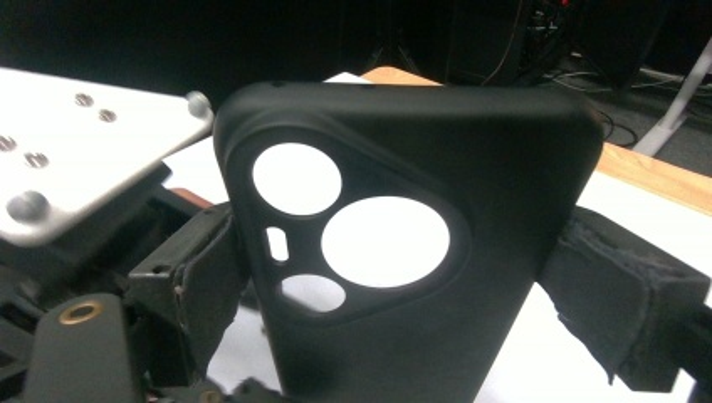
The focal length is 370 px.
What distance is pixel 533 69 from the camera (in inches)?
66.27

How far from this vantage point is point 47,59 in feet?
2.50

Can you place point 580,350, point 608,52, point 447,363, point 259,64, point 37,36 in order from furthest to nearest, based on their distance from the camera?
point 608,52, point 259,64, point 37,36, point 580,350, point 447,363

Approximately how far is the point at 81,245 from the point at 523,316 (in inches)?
11.15

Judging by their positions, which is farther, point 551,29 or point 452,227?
point 551,29

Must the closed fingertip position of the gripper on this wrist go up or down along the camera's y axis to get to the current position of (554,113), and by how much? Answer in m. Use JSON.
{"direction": "up", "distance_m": 0.023}

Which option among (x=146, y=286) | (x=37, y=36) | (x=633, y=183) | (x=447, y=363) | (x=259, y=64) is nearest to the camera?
(x=146, y=286)

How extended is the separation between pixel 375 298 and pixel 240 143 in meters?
0.05

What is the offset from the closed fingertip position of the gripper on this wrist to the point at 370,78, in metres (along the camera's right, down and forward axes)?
(0.017, -0.221, 0.525)

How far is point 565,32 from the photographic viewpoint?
67.63 inches

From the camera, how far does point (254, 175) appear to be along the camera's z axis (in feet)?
0.24

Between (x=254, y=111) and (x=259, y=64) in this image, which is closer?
(x=254, y=111)

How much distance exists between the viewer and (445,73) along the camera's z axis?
1525 millimetres

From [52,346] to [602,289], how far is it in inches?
3.80

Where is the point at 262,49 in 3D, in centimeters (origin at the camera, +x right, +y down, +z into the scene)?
(-29.9, -48.9, 117.5)

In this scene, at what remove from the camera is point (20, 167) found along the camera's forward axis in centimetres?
9.4

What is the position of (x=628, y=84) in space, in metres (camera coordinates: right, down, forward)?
(1.107, -0.470, 1.465)

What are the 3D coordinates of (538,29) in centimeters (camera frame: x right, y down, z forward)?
(78.2, -73.4, 155.0)

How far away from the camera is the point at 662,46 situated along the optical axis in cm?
158.6

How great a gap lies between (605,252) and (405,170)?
43mm

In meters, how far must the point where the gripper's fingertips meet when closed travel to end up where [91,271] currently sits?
0.10

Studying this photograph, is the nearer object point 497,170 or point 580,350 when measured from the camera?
point 497,170

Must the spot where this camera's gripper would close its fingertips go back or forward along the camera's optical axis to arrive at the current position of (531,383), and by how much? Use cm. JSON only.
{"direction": "forward", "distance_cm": 13.4}

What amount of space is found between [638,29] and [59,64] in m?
1.83

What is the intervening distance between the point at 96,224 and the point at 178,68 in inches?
39.63

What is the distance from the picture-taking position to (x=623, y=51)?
1.45 m

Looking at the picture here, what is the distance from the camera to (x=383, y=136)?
0.224 feet
